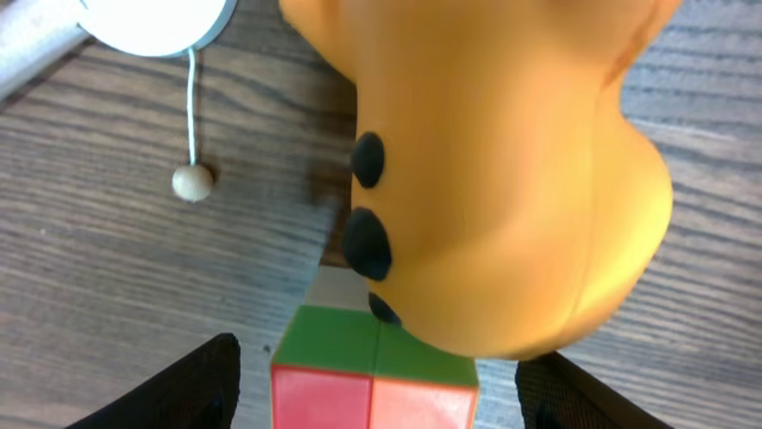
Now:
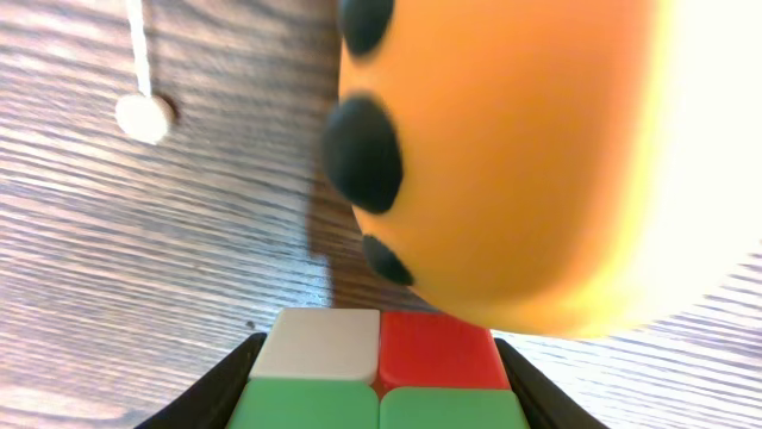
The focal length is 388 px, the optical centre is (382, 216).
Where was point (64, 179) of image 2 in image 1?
[120, 228]
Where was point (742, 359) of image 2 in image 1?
[681, 378]
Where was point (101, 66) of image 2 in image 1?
[158, 142]
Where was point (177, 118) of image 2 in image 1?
[215, 182]
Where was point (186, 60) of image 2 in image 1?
[225, 139]
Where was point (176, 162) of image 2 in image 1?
[212, 216]
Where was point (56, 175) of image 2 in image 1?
[113, 225]
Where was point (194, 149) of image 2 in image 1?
[227, 206]
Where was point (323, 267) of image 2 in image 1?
hidden
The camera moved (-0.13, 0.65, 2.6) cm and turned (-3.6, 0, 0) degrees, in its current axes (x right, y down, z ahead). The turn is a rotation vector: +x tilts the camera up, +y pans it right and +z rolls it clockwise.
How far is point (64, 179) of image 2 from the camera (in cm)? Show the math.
Match in image 1: (120, 228)
Lens distortion: small
With the camera's turn undone = (120, 228) rotated by (3.6, 0, 0) degrees = (120, 204)
Parallax in x = 120 - 64 = 56 px
Pixels from centre = 120 - 382 = -262 px
Depth = (focal length · move right - pixels from centre · move ahead) / parallax = (388 · (-0.13) - (-262) · 2.6) / 56 = (-50.44 - (-681.2)) / 56 = 630.76 / 56 = 11.3 cm
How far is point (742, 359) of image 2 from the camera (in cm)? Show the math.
Match in image 1: (681, 378)
Lens distortion: small
With the camera's turn undone = (681, 378) rotated by (3.6, 0, 0) degrees = (674, 350)
Parallax in x = 674 - 742 = -68 px
Pixels from centre = 674 - 382 = 292 px
Depth = (focal length · move right - pixels from centre · move ahead) / parallax = (388 · (-0.13) - 292 · 2.6) / (-68) = (-50.44 - 759.2) / (-68) = -809.64 / (-68) = 11.9 cm
